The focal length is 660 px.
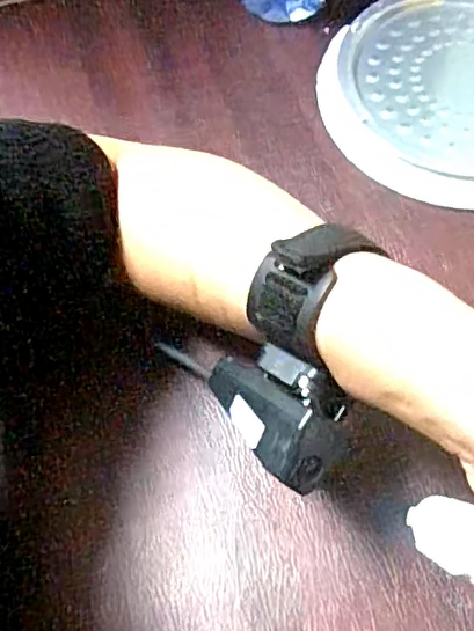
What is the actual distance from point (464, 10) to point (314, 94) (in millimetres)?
130

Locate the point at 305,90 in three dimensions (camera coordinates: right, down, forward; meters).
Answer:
(0.050, -0.159, 0.455)

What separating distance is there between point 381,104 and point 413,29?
74 millimetres

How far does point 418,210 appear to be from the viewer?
40.5cm

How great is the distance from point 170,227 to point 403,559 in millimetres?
189

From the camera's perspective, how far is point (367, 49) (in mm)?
443

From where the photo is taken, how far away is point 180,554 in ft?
1.055

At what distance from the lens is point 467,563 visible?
221 mm

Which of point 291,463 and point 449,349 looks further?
point 291,463

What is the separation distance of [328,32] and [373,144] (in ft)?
0.376

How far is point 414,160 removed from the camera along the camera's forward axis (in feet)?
1.332

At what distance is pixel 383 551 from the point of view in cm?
30.9

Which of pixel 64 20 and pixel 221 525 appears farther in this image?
pixel 64 20

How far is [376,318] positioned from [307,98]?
0.272 m

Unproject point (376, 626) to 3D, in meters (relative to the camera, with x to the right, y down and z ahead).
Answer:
(0.064, 0.140, 0.297)

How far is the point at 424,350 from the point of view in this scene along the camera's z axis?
0.216 m

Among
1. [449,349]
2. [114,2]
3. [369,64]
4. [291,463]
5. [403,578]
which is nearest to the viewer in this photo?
[449,349]

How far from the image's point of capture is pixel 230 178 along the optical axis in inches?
11.90

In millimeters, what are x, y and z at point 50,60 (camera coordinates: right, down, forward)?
(-155, -218, 573)

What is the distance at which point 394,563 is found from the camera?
1.004ft

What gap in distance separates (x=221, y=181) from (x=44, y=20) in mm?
330

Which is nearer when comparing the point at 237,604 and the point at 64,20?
the point at 237,604

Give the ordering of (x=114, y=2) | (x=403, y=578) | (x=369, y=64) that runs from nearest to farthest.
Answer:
(x=403, y=578) < (x=369, y=64) < (x=114, y=2)
